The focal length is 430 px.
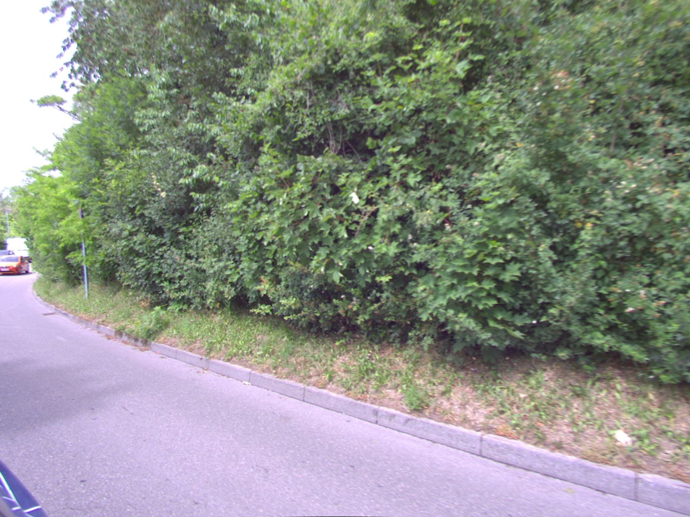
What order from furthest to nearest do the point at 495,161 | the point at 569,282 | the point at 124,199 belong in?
the point at 124,199, the point at 495,161, the point at 569,282

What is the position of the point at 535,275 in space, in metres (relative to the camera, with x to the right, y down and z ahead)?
(1.58, 0.14, 3.58)

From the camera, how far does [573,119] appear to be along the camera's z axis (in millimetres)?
3232

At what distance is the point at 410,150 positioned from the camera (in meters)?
3.86

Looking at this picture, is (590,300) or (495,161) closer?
(590,300)

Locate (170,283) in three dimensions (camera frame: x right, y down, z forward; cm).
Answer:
(-339, 48, 828)

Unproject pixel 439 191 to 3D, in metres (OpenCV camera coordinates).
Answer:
(0.81, -0.56, 3.70)

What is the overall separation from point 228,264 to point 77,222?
27.4 ft

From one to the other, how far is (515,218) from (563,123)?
0.79m

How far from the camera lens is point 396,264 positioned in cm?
435

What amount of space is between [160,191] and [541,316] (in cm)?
744

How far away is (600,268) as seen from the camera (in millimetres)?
3302

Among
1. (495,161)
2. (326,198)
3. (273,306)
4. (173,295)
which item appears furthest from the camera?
(173,295)

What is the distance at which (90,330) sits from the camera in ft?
31.1

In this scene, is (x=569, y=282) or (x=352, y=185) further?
(x=352, y=185)

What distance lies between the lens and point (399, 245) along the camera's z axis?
407cm

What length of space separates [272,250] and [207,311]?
332cm

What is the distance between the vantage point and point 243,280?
6400 mm

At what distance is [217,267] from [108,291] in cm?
643

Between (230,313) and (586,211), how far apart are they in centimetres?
535

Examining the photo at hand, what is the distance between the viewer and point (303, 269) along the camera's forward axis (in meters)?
4.80

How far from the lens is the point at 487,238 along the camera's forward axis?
356 cm

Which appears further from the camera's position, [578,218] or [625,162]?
[578,218]
